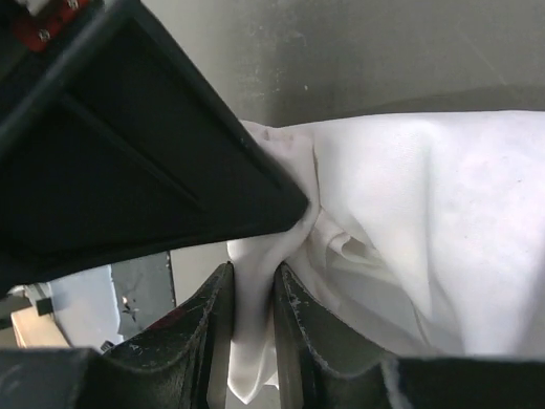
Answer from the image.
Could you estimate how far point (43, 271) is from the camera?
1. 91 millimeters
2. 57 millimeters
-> 1
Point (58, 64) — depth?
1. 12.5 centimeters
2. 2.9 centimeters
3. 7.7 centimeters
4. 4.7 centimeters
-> 3
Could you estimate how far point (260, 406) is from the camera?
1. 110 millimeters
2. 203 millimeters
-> 2
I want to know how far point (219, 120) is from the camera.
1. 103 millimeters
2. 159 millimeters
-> 1
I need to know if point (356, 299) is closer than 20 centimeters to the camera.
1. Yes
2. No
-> 1
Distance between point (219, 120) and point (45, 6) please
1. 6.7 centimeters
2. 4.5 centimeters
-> 2
